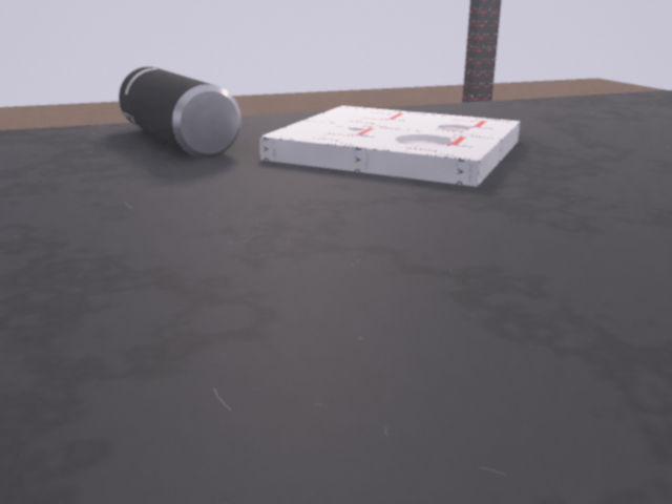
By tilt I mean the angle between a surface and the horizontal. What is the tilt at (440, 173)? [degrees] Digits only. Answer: 90
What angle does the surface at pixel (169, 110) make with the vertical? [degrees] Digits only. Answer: 18
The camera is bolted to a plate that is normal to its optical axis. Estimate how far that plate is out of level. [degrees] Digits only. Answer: 69
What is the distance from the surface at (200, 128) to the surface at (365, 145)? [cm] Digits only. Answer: 12.0
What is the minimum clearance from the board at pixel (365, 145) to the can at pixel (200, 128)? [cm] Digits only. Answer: 2.1
